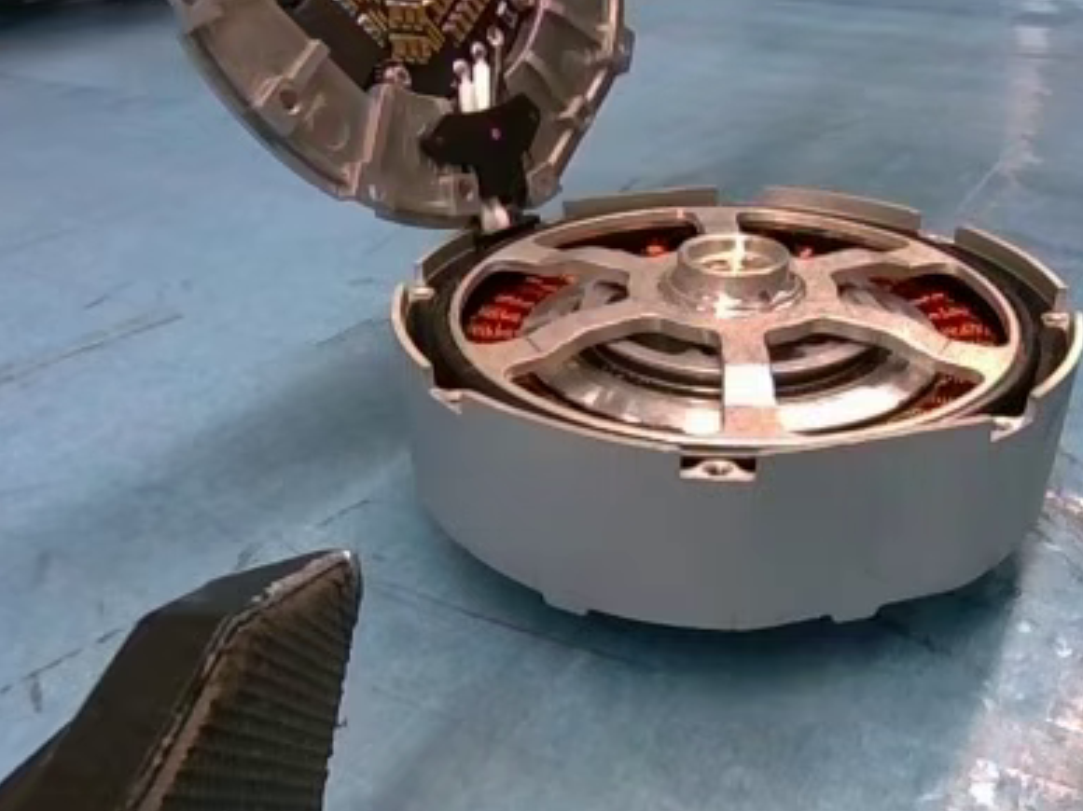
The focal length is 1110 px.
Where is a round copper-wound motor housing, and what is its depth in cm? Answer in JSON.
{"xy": [701, 412], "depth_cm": 13.3}
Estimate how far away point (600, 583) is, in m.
0.127
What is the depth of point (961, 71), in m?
0.401
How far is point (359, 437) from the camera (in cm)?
18.7
